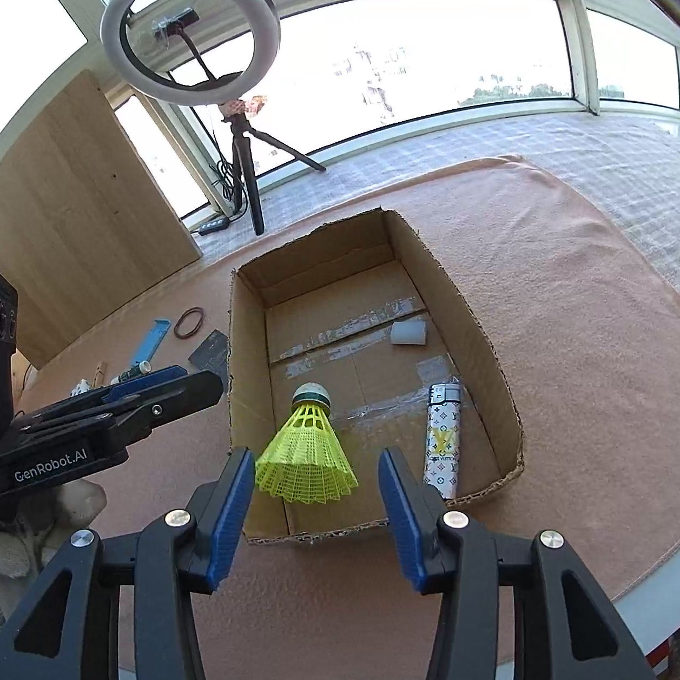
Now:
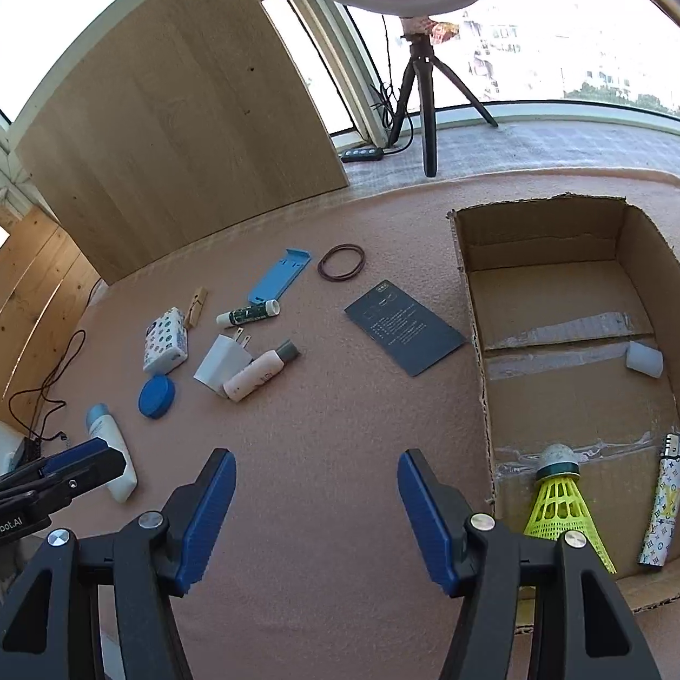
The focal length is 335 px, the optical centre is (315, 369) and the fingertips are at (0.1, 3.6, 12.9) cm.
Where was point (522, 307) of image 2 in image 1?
[306, 322]
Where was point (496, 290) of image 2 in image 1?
[286, 316]
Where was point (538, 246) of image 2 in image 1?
[316, 273]
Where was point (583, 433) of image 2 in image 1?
[350, 405]
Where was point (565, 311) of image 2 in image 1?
[343, 315]
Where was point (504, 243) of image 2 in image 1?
[287, 279]
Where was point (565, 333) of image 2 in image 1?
[341, 332]
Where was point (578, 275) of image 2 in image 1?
[358, 283]
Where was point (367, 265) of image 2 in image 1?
[205, 321]
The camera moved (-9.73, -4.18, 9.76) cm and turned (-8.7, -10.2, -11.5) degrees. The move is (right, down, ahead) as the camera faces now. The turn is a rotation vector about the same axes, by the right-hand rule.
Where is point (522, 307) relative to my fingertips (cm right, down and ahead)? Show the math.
Same point in image 1: (306, 322)
Lens distortion: too large to triangulate
Depth ~ 21.7 cm
Right of the camera ~ 15.8 cm
Down from the camera ~ -4.8 cm
Offset = (right, down, depth) - fingertips = (15.8, -4.8, 21.7) - (0.1, 3.6, 12.9) = (15.7, -8.4, 8.8) cm
If I closed now, would that point be between the fingertips? no
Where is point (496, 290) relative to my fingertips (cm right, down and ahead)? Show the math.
Same point in image 1: (286, 316)
Lens distortion: too large to triangulate
Depth ~ 23.2 cm
Right of the camera ~ 14.4 cm
Down from the camera ~ -6.3 cm
Offset = (right, down, depth) - fingertips = (14.4, -6.3, 23.2) - (0.1, 3.6, 12.9) = (14.3, -9.9, 10.3) cm
If I closed now, would that point be between the fingertips? no
